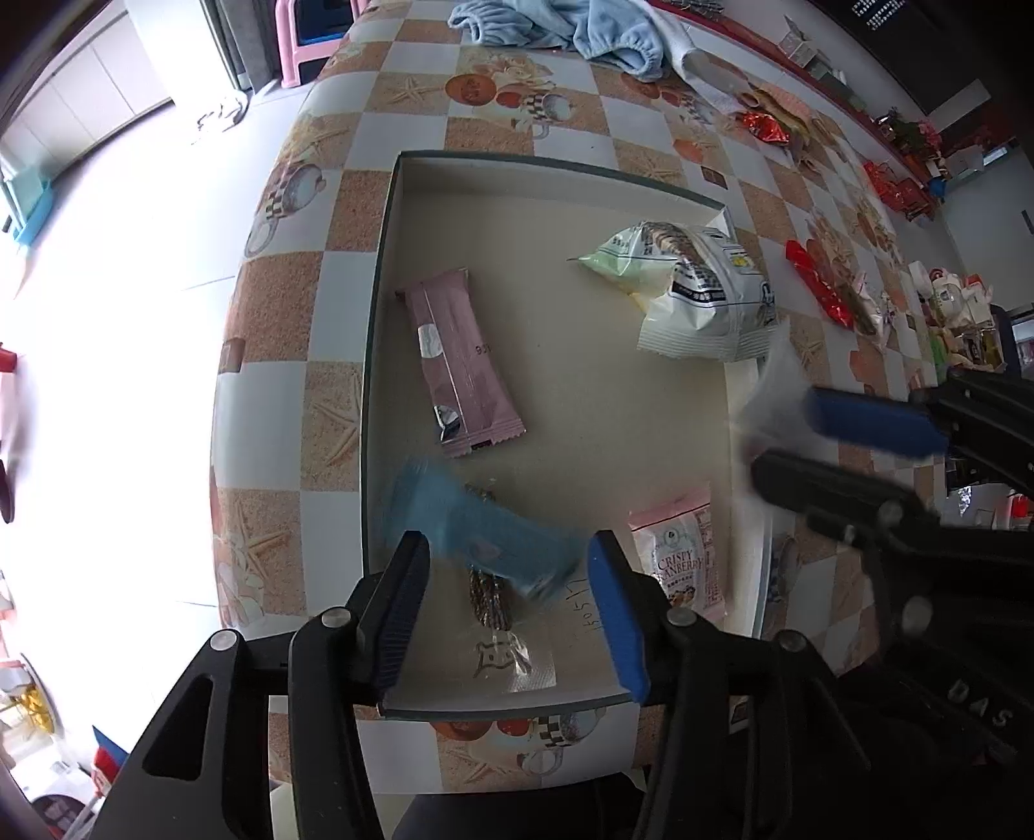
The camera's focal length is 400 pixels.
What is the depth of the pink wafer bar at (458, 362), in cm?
18.9
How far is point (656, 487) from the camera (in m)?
0.201
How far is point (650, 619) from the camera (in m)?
0.071
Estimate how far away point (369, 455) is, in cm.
15.9
